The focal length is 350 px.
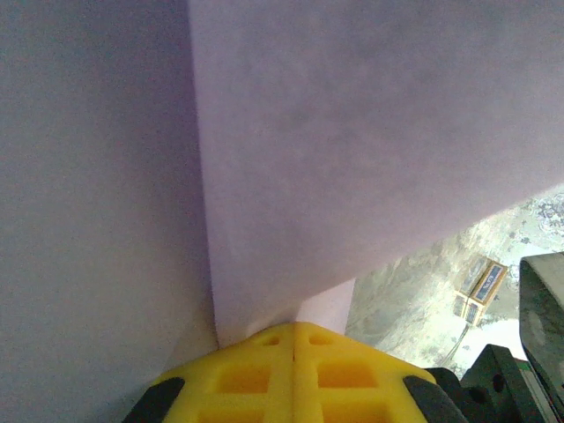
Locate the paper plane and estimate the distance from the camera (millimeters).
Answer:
(352,132), 54 millimeters

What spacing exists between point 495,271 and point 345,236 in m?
0.432

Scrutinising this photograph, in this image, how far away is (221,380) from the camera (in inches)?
2.63

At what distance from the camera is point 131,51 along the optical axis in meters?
0.038

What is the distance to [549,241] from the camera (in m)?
0.550

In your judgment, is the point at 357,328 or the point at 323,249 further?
the point at 357,328

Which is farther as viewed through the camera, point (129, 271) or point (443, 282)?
point (443, 282)

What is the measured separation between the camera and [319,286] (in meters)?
0.074

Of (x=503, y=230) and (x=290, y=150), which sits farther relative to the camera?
(x=503, y=230)

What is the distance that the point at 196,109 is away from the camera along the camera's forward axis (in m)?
0.045

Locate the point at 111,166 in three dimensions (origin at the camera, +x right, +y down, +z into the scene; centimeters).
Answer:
(-2.1, -0.6, 4.2)

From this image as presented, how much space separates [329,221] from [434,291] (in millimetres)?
199

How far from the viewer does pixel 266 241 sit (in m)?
0.062

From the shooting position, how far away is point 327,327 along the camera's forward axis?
10.5 centimetres

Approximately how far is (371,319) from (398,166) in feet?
0.359

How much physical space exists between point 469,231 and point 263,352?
0.204 metres

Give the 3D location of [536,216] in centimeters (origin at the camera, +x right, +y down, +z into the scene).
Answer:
(40.9, 0.7, 55.9)

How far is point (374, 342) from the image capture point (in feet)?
0.570
